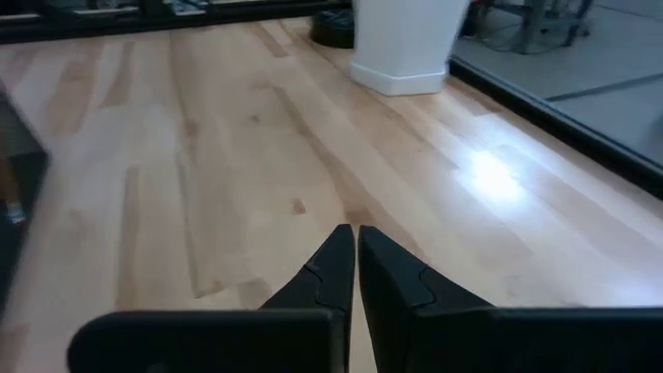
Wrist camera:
The camera sees the surface at (26, 196) at a depth of 9 inches.
In this image, the surface at (593, 26) is behind the surface at (409, 107) by roughly 108 inches.
Looking through the camera, the surface at (22, 248) is about 9 inches away.
Depth-wise, of the surface at (396, 115) and the surface at (301, 61), the nearer is the surface at (396, 115).
